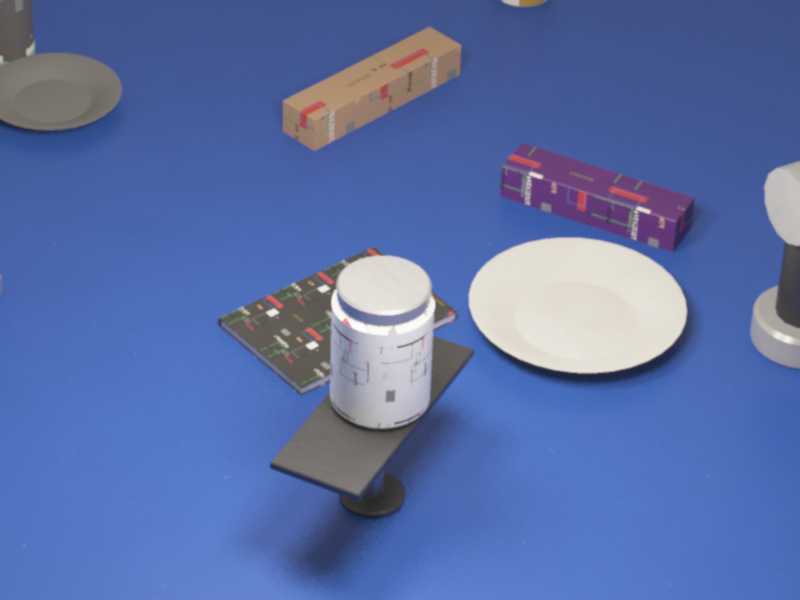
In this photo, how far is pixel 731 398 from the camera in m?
2.489

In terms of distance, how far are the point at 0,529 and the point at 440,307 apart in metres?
0.489

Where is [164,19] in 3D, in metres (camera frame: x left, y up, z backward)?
(0.257, 0.306, -2.964)

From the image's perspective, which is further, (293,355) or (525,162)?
(525,162)

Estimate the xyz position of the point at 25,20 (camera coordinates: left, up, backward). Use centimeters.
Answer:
(39.2, 29.3, -284.5)

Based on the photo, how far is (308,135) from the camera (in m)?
2.772

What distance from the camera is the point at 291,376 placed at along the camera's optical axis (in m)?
2.478

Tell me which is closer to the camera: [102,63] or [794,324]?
[794,324]

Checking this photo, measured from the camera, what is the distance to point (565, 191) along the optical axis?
8.796 ft

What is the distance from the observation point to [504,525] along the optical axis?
2345 mm

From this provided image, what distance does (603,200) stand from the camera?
8.742 feet

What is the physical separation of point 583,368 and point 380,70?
493 mm

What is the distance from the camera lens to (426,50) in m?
2.860

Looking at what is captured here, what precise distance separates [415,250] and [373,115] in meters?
0.226

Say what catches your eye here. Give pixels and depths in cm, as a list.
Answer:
- plate [56, 91]: 284.0 cm

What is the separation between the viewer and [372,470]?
7.335ft

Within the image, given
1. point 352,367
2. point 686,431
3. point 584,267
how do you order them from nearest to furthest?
point 352,367
point 686,431
point 584,267

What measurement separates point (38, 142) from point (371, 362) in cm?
68.1
